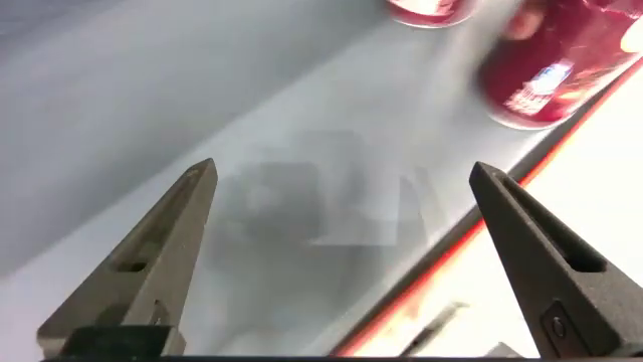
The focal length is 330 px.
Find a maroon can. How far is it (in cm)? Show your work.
Position in the image: (418, 15)
Opposite edges: (392, 14), (470, 14)
Span in the image = 470 - 392 = 78 px
True span ≈ 5.7 cm
Distance = focal length × true span / span in the image = 330 × 5.7 / 78 = 24.1 cm
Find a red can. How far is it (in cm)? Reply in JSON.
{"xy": [568, 46], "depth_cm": 15.2}
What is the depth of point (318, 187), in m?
0.185
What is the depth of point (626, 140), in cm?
20.6
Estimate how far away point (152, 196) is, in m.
0.187
